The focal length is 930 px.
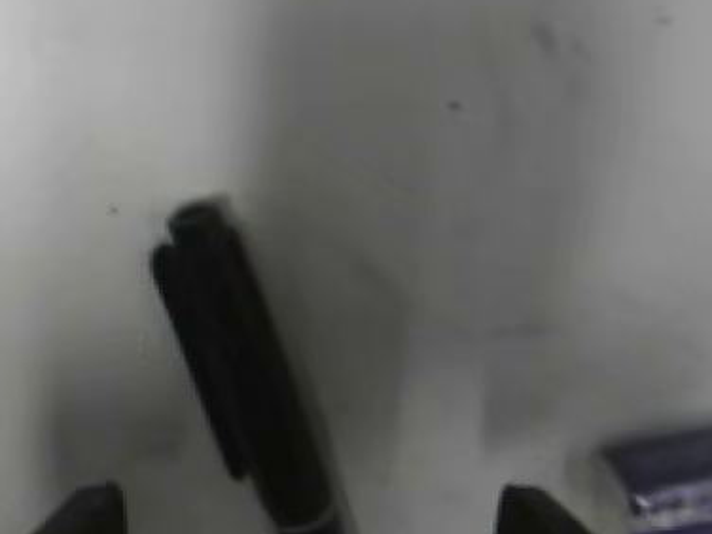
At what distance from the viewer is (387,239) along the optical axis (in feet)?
0.450

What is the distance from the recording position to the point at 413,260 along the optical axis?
139mm

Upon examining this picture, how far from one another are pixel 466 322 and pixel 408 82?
3.8 cm

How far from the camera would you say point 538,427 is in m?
0.152

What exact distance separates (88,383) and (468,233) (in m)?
0.062

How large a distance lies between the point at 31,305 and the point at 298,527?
5.5cm

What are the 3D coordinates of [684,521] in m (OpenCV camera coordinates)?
(0.051, 0.040, 0.149)

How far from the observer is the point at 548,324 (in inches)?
5.75

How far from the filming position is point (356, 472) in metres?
0.151

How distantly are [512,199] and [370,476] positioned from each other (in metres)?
0.050

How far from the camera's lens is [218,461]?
147 millimetres

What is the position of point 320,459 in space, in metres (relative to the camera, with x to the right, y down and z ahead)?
(-0.006, 0.031, 0.149)

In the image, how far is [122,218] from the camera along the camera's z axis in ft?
0.429

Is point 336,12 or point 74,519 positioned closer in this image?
point 74,519

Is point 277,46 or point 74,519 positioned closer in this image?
point 74,519

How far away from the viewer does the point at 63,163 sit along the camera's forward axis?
12.7 centimetres

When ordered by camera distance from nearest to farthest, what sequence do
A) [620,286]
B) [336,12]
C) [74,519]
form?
[74,519] < [336,12] < [620,286]

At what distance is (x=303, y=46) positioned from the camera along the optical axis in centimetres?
12.6

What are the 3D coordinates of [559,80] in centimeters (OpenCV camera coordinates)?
(2.8, -2.6, 13.3)

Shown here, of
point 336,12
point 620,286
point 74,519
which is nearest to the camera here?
point 74,519

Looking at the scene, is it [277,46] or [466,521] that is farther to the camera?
[466,521]

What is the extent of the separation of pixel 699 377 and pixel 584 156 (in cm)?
4.3

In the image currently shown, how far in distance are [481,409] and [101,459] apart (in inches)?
2.40
